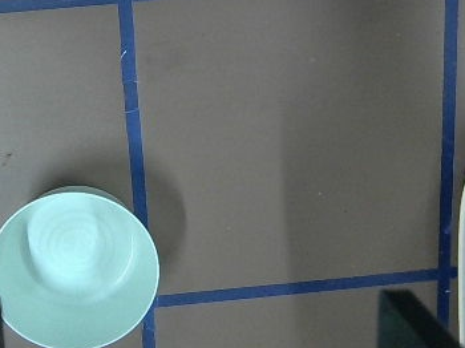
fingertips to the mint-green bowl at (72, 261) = 32.6 cm
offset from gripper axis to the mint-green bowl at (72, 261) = left: 6.5 cm / down: 11.0 cm
